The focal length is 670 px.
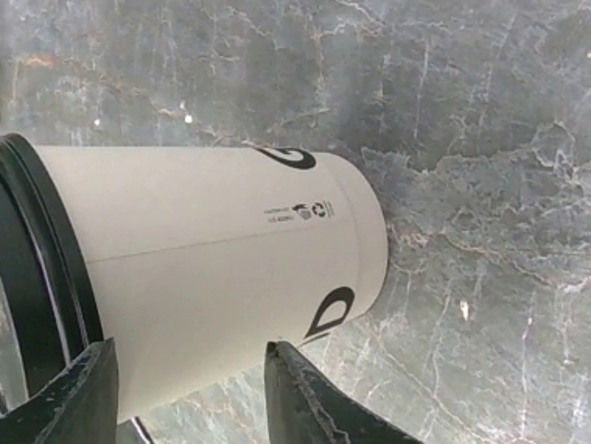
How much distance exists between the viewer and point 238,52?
0.271 metres

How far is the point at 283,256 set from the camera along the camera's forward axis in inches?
7.48

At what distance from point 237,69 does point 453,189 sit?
113 mm

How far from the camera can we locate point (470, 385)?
0.667 feet

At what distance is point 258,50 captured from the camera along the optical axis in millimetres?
261

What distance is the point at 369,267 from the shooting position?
0.710ft

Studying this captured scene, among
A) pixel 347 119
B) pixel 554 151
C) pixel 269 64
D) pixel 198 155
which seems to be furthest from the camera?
pixel 269 64

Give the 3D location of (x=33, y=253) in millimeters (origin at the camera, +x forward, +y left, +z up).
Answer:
(147, 60, -7)

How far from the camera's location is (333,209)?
0.682ft

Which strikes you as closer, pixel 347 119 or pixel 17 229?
pixel 17 229

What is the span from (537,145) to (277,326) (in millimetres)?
82

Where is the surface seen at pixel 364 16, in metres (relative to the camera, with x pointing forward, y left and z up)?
(0.217, -0.020, 0.063)

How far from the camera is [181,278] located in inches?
6.58

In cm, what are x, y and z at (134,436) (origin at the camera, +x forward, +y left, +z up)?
(42.6, 10.6, -14.2)

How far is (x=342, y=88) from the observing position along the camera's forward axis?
0.228 metres

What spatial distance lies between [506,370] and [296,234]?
0.069 meters

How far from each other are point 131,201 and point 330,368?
0.120 m

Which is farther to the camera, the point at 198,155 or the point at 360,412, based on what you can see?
the point at 198,155

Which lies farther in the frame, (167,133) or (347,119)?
(167,133)

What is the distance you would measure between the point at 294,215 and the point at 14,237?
0.264ft

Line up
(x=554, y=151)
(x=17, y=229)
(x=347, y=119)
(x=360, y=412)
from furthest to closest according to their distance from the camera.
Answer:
(x=347, y=119), (x=554, y=151), (x=17, y=229), (x=360, y=412)

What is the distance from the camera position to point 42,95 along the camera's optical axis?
46.8 centimetres

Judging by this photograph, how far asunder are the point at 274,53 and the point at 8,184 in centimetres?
12.8
